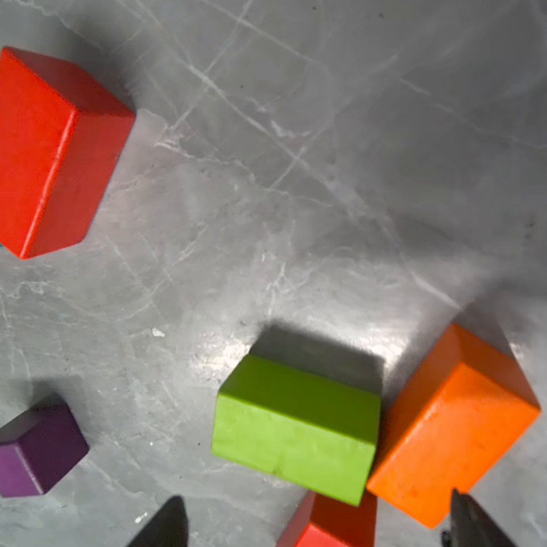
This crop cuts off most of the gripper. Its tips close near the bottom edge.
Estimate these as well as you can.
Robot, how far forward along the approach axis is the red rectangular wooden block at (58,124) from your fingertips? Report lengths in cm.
Approx. 7.0 cm.
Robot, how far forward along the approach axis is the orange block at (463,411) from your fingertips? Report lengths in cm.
Approx. 3.4 cm.
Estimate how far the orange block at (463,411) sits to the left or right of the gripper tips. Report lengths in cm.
Right: 5.2 cm.
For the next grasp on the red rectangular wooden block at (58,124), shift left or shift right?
Left.
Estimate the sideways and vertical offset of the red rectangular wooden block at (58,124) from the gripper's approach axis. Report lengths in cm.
Left: 7.9 cm / up: 8.1 cm.
